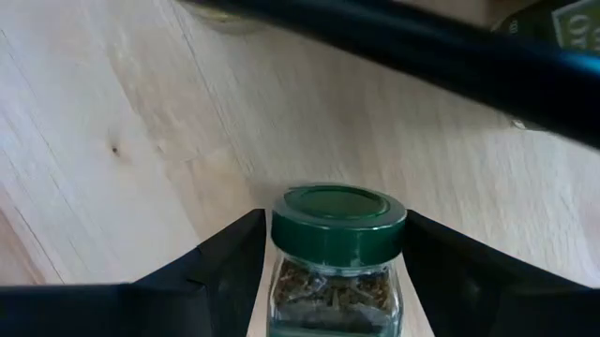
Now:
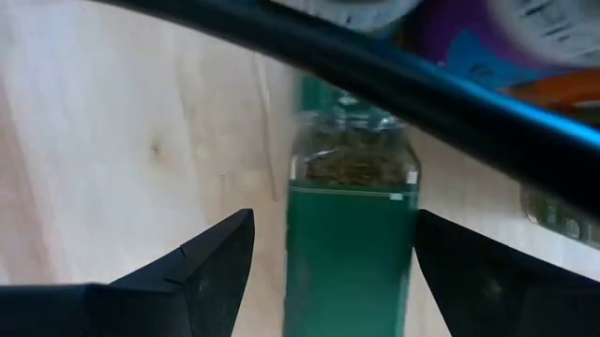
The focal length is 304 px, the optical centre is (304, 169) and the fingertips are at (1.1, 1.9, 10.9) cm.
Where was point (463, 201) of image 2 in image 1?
[439, 121]
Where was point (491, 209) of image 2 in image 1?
[472, 121]
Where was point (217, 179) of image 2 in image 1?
[184, 165]
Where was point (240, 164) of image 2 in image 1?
[202, 146]
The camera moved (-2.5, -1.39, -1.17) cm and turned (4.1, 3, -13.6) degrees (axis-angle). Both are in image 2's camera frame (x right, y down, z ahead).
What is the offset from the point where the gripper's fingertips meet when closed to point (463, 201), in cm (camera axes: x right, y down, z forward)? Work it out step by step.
Same point in image 1: (439, 121)
Lens distortion: small
Without the rotation = (439, 121) rotated by (-4.1, -3, 13.6) degrees = (425, 174)
Parallax in x = 425 - 463 = -38 px
Pixels from centre = 425 - 304 = 121 px
Depth = (focal length * move right - pixels from centre * move ahead) / parallax = (304 * (-2.5) - 121 * (-1.17)) / (-38) = (-760 - (-141.57)) / (-38) = -618.43 / (-38) = 16.3 cm
Right of the camera = (x - centre x) * depth / focal length = (463 - 304) * 16.3 / 304 = 8.5 cm
Down from the camera = (y - centre y) * depth / focal length = (201 - 169) * 16.3 / 304 = 1.7 cm
From the fingertips = (right, down, depth) - fingertips = (8.5, 1.7, 16.3) - (1.1, 1.9, 10.9) = (7.4, -0.2, 5.4) cm
Would closing now pinch that exact spot? no
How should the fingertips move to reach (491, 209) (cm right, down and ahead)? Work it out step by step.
Same point in image 1: (472, 121)
Lens distortion: small
Without the rotation = (472, 121) rotated by (-4.1, -3, 13.6) degrees = (455, 181)
Parallax in x = 455 - 491 = -36 px
Pixels from centre = 455 - 304 = 151 px
Depth = (focal length * move right - pixels from centre * move ahead) / parallax = (304 * (-2.5) - 151 * (-1.17)) / (-36) = (-760 - (-176.67)) / (-36) = -583.33 / (-36) = 16.2 cm
Right of the camera ~ 10.1 cm
Down from the camera ~ 2.2 cm
From the fingertips = (right, down, depth) - fingertips = (10.1, 2.2, 16.2) - (1.1, 1.9, 10.9) = (9.0, 0.3, 5.3) cm
Would closing now pinch that exact spot? no
